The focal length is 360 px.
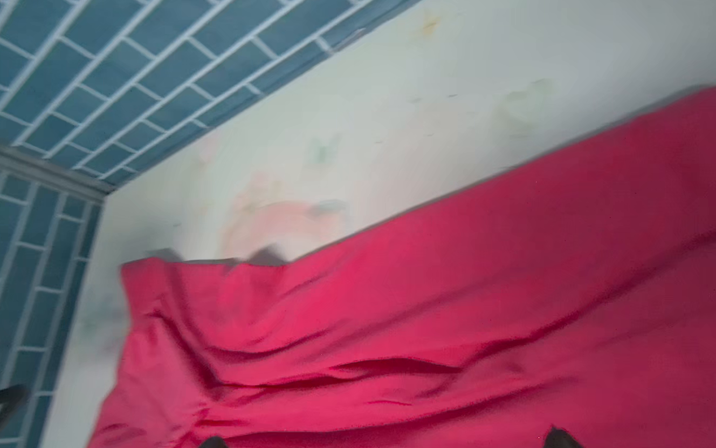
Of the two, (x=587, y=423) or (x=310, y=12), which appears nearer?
(x=587, y=423)

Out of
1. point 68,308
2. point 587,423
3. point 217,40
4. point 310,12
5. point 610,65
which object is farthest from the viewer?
point 68,308

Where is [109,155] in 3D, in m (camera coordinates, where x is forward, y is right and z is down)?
(0.665, -0.430, -0.109)

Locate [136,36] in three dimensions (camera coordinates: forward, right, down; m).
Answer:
(0.451, -0.258, -0.203)

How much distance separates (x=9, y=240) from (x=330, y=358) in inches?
25.81

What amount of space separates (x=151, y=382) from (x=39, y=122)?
43.5 cm

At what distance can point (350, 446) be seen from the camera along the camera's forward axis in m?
0.242

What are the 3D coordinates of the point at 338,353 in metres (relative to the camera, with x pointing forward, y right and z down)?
(0.271, -0.014, 0.092)

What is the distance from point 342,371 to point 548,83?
24.4 centimetres

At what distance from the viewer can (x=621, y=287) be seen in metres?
0.181

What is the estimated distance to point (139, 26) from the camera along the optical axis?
44.0 cm

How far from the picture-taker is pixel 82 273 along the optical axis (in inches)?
27.32

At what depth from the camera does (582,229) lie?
197 mm

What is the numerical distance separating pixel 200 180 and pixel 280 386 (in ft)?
1.016

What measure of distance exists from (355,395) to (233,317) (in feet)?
0.511

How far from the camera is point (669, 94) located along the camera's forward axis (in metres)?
0.204

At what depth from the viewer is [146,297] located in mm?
461

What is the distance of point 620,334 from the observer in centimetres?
17.3

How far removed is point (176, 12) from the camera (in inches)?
16.69

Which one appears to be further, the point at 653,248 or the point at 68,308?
the point at 68,308

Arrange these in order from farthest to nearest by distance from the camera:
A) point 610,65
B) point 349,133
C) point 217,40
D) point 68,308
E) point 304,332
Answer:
point 68,308, point 217,40, point 349,133, point 304,332, point 610,65

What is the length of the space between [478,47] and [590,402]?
0.832ft
